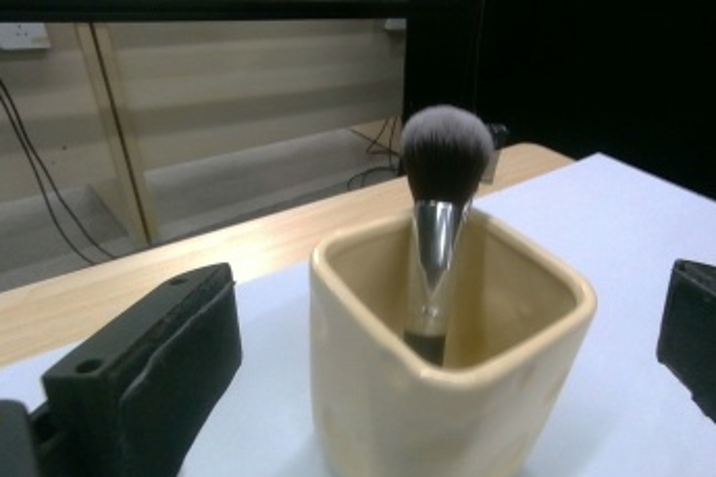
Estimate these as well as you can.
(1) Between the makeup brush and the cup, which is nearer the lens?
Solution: The cup, it seems.
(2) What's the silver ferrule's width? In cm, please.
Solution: Around 1.6 cm, I'd say.
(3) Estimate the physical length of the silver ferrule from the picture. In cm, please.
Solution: Probably 5.0 cm.
